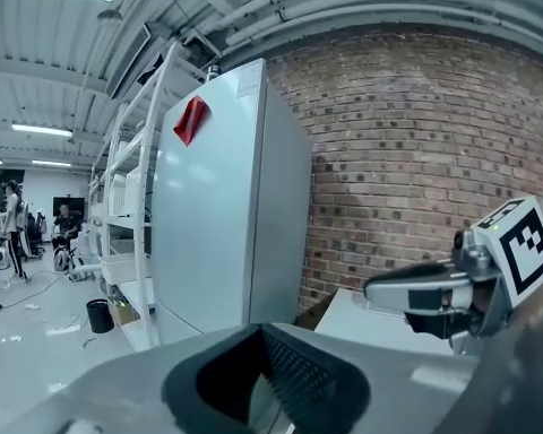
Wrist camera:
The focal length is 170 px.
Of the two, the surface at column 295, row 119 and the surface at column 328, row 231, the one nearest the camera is the surface at column 295, row 119.
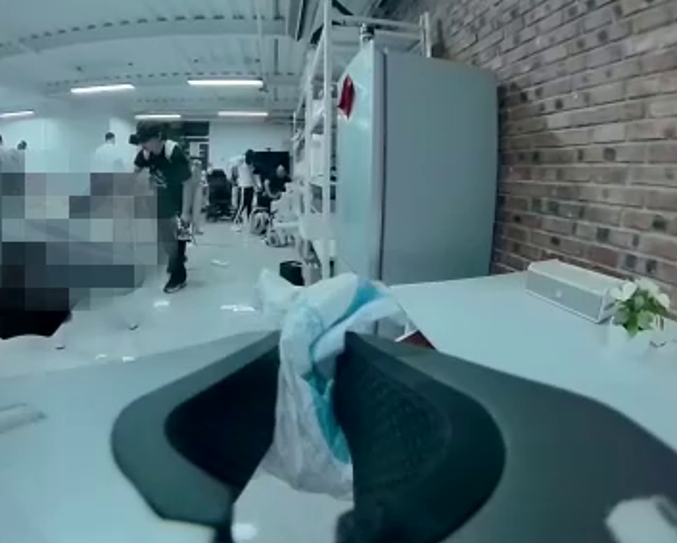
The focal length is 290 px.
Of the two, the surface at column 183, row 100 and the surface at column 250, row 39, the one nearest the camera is the surface at column 250, row 39.
